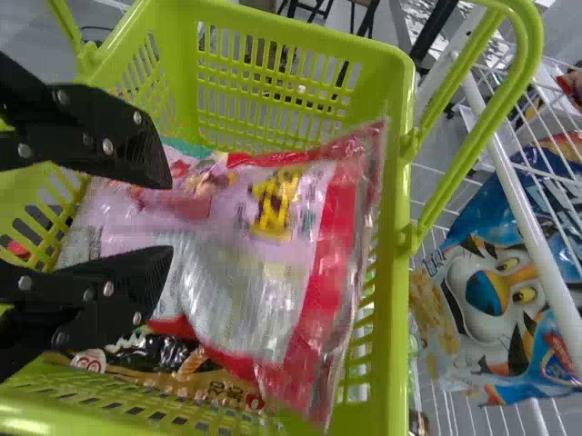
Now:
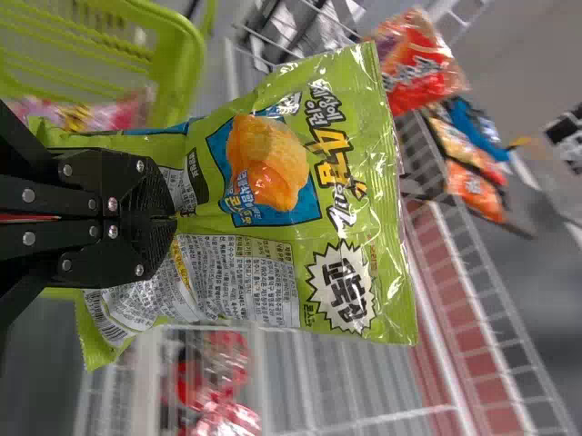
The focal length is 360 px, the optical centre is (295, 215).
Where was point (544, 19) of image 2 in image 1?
out of view
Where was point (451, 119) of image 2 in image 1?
out of view
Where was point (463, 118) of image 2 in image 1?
out of view
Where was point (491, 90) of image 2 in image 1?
out of view
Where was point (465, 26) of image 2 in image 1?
out of view
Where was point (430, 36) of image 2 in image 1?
out of view
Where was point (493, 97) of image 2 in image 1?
out of view
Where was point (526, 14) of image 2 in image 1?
out of view
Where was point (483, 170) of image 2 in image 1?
out of view
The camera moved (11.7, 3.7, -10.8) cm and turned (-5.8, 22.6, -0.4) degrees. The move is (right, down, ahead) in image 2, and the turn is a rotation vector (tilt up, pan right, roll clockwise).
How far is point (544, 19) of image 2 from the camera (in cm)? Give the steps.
Match in image 1: out of view, so can't triangulate
Estimated depth ≈ 155.3 cm
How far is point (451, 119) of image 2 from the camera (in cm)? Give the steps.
Match in image 1: out of view, so can't triangulate
Estimated depth ≈ 151.6 cm
